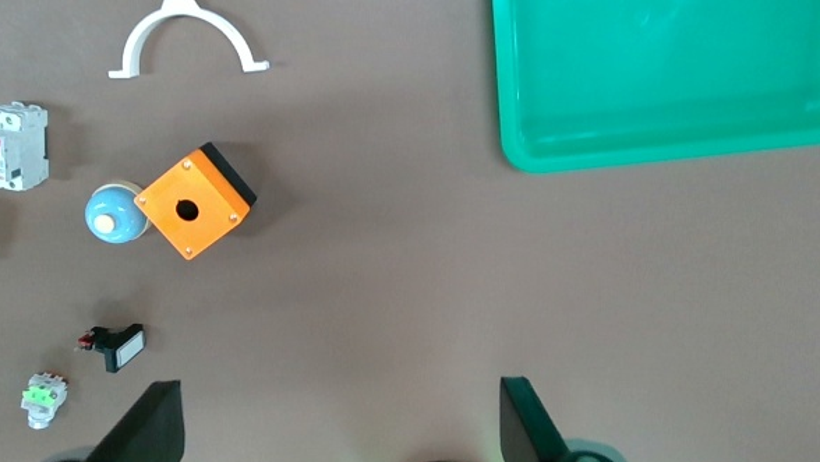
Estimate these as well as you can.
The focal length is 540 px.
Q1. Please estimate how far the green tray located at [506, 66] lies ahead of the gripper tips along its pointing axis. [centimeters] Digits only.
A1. 33.4

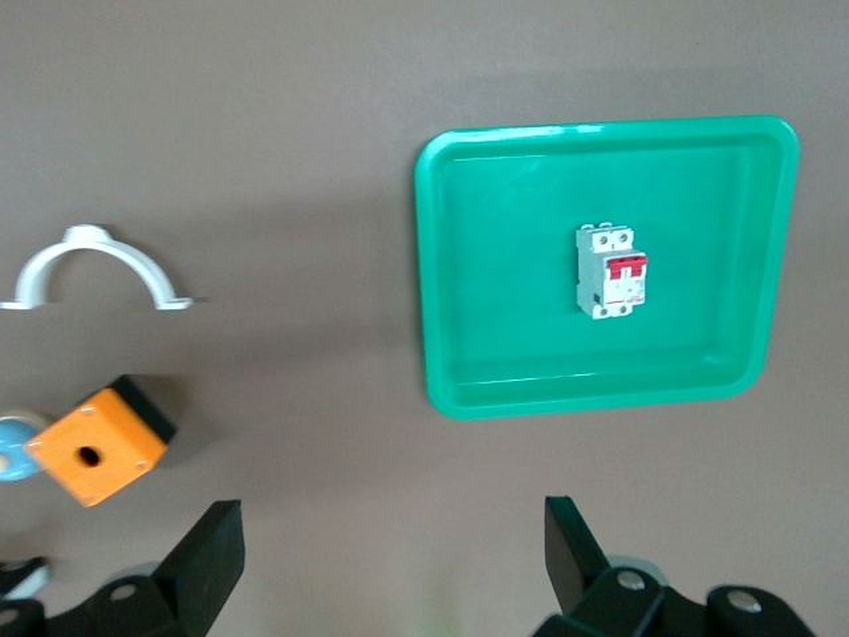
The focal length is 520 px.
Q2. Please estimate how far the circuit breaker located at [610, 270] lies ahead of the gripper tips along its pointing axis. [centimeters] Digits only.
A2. 26.0

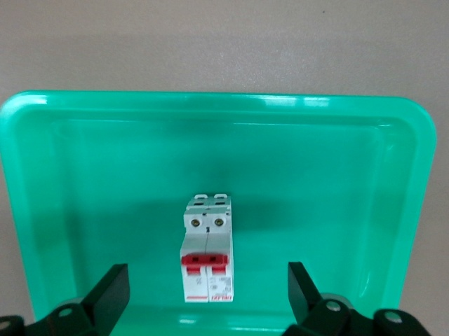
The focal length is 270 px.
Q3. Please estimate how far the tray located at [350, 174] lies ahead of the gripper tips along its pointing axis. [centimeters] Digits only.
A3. 7.4

